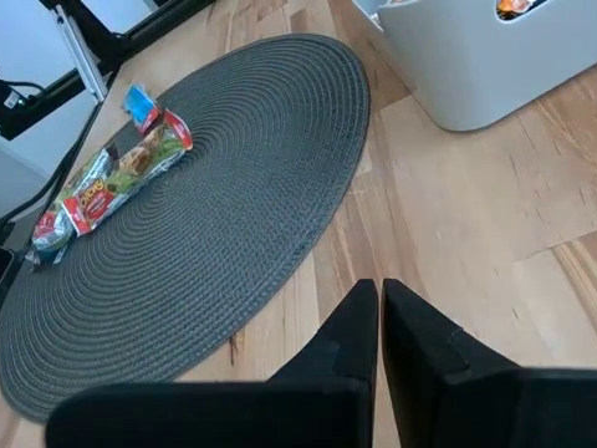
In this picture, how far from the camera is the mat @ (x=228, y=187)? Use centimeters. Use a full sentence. Relative to the camera, the mat @ (x=228, y=187) sits at a depth of 30.3 centimeters.
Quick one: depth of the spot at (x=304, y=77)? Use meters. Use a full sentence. From the lens, the spot at (x=304, y=77) is about 0.339 meters away.
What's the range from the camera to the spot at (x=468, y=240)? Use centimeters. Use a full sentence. The distance from the camera to the spot at (x=468, y=240) is 17.5 centimeters.
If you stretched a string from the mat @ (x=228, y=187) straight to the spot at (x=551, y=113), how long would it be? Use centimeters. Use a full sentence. The estimated distance from the spot at (x=551, y=113) to the mat @ (x=228, y=187) is 21.2 centimeters.
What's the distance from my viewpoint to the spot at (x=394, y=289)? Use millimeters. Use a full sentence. Seen from the camera, the spot at (x=394, y=289) lies at a depth of 94 millimeters.
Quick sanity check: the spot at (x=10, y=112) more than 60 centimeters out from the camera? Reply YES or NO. YES.
